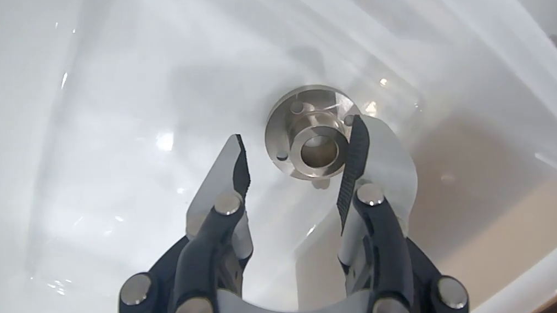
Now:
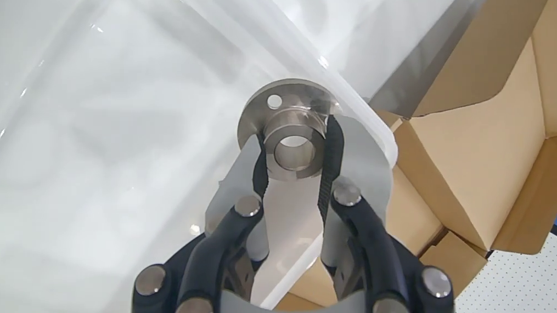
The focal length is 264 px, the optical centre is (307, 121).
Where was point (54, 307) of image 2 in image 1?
hidden
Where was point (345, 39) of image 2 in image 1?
out of view
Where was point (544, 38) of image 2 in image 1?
out of view
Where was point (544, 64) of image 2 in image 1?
out of view
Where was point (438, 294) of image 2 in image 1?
on the gripper
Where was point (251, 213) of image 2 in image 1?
on the gripper
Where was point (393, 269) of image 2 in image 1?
on the gripper
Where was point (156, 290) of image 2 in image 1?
on the gripper
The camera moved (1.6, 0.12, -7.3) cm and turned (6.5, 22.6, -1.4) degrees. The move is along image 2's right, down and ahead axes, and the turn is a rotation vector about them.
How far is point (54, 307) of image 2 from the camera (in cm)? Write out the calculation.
Match in image 1: hidden, so can't triangulate
Depth by eye ≈ 21.1 cm
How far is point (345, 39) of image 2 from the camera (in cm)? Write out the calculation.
Match in image 1: out of view, so can't triangulate
Depth by eye ≈ 23.6 cm
